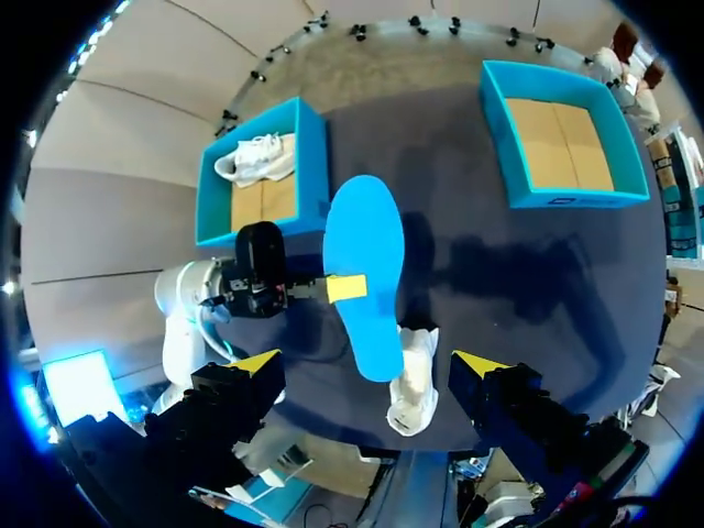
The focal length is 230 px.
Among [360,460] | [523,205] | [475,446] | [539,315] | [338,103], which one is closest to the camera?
[523,205]

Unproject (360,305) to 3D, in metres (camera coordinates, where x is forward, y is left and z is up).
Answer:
(0.249, 0.008, -0.037)

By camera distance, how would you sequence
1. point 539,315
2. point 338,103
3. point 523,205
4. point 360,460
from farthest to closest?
1. point 360,460
2. point 338,103
3. point 539,315
4. point 523,205

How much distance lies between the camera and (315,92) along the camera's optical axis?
53.58 inches

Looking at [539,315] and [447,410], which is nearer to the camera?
[539,315]

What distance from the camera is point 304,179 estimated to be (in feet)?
1.39

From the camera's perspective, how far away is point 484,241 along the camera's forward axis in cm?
44.2

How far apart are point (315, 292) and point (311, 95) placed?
182.2cm

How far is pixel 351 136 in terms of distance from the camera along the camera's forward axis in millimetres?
511

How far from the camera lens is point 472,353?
0.46 m

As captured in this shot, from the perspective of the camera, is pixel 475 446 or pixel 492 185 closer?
pixel 492 185

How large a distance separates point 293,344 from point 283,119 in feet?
1.96

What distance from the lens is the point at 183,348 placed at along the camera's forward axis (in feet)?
0.76

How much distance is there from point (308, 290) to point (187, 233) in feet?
6.19

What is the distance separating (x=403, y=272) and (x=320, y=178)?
28.1cm

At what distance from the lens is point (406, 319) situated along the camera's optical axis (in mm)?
502

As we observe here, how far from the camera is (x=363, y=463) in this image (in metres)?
1.43

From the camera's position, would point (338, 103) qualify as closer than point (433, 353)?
No

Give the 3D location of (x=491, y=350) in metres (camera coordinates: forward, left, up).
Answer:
(0.448, -0.279, -0.180)

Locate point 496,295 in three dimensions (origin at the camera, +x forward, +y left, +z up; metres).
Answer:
(0.440, -0.277, -0.053)

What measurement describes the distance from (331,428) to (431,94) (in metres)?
0.98

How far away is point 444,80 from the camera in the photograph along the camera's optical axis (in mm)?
1095

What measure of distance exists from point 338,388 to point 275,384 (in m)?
0.55
